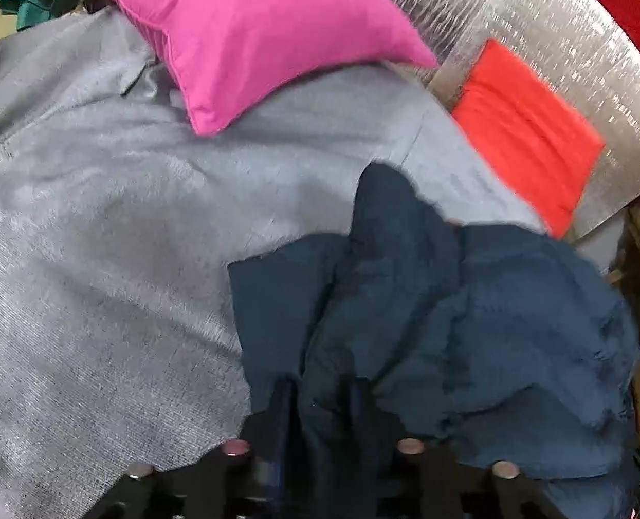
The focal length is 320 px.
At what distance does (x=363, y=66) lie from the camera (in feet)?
1.15

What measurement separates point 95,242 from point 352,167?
0.799 feet

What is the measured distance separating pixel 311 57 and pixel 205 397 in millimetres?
282

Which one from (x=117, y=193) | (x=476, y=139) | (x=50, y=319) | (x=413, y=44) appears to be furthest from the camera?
(x=476, y=139)

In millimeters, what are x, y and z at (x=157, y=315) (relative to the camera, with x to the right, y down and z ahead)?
(-87, 28, 152)

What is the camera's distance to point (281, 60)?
225mm

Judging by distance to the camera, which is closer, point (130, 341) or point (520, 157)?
point (130, 341)

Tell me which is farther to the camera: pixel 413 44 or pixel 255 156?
pixel 413 44

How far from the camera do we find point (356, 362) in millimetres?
125

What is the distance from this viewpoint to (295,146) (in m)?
0.29

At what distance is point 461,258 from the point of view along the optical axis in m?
0.18

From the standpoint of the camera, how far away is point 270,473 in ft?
0.21

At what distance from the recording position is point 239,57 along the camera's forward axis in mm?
198

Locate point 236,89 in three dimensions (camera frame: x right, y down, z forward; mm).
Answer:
(-62, -133, 212)

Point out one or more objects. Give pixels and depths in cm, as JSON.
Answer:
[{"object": "grey blanket", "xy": [61, 263], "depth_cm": 14.1}, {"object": "navy garment", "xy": [473, 314], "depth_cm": 16.5}]

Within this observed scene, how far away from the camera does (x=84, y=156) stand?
190 mm

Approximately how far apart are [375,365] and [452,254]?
0.299ft
